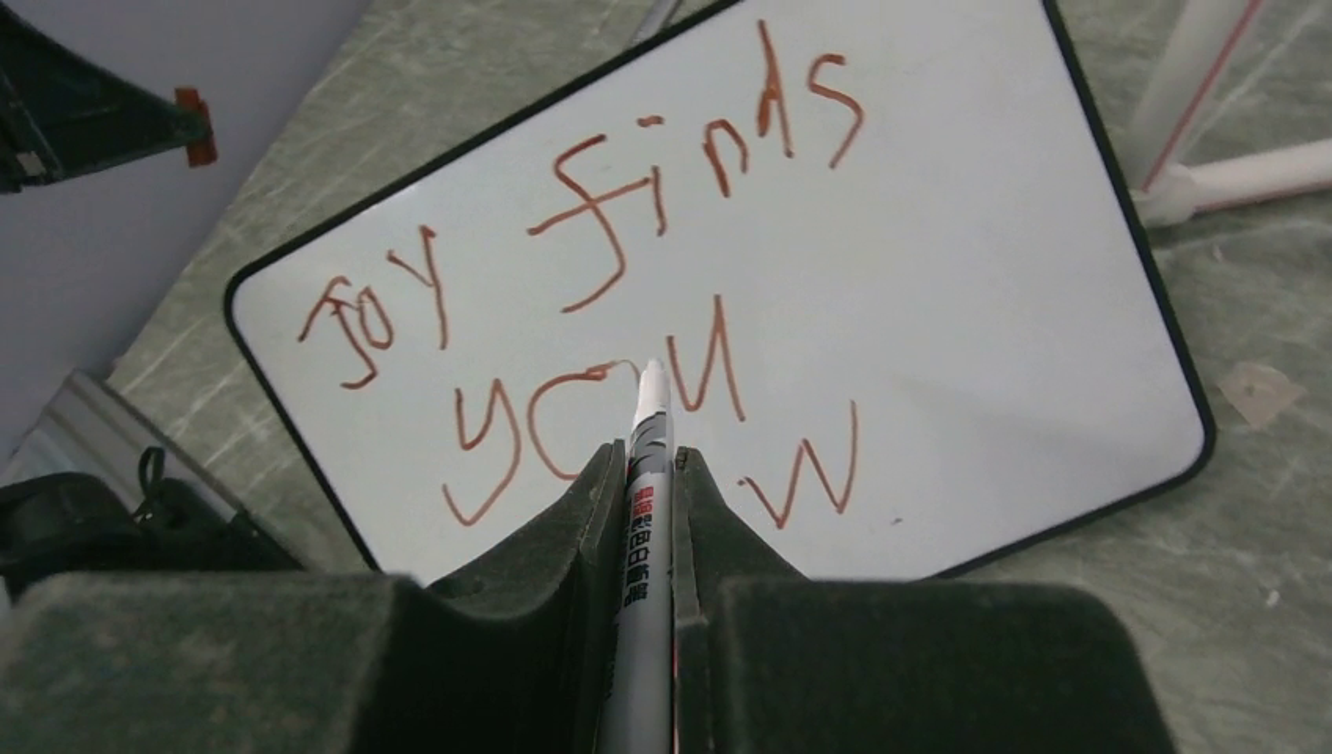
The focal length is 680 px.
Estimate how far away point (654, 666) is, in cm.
9.0
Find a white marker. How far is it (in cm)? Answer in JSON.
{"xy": [644, 674], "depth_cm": 8.9}
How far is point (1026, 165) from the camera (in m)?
0.305
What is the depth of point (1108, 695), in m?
0.031
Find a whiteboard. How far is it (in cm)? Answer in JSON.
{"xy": [830, 168], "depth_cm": 31.2}
